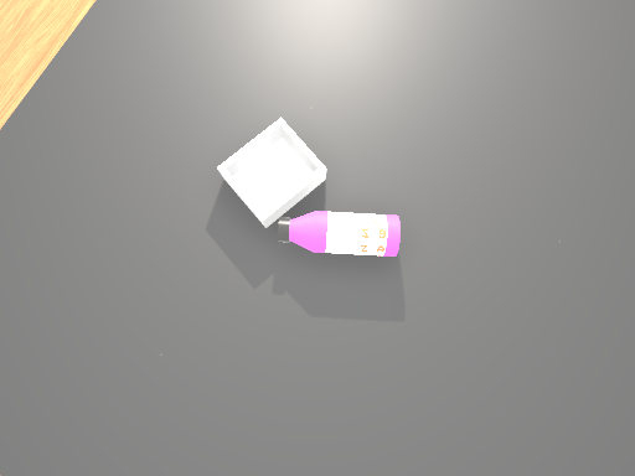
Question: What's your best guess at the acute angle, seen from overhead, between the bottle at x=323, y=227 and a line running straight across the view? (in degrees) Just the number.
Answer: 3

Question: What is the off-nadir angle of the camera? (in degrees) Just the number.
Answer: 9

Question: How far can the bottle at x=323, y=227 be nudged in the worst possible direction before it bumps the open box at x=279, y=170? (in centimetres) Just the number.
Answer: 0.6

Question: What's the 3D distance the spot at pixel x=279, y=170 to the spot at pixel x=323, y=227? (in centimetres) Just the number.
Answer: 10.8

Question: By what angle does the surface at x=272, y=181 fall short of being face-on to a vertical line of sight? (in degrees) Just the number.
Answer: 0

